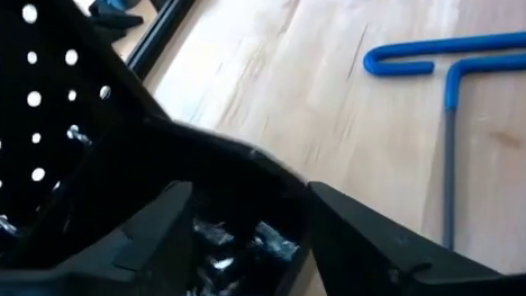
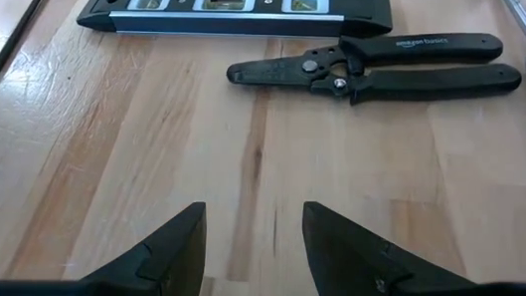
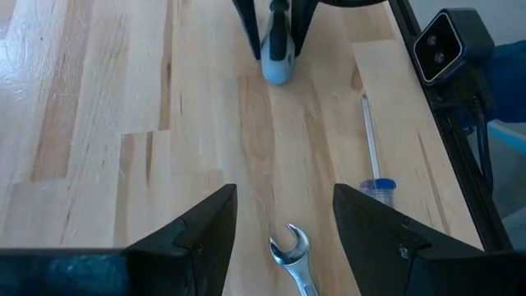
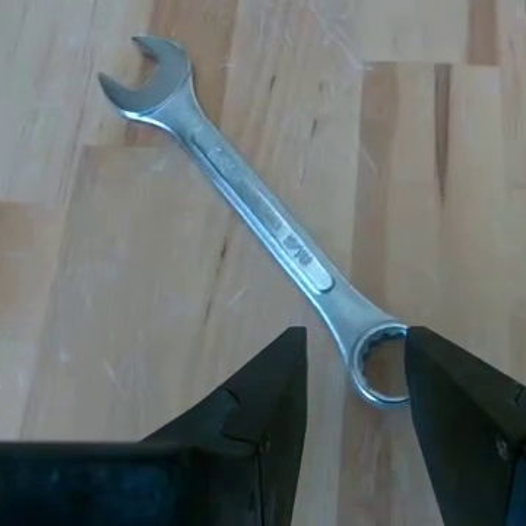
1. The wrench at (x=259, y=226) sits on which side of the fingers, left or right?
left
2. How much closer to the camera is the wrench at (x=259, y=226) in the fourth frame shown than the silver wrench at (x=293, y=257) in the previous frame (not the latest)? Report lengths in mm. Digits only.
54
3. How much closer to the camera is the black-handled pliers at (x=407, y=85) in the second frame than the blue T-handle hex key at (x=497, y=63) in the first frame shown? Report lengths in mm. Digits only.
36
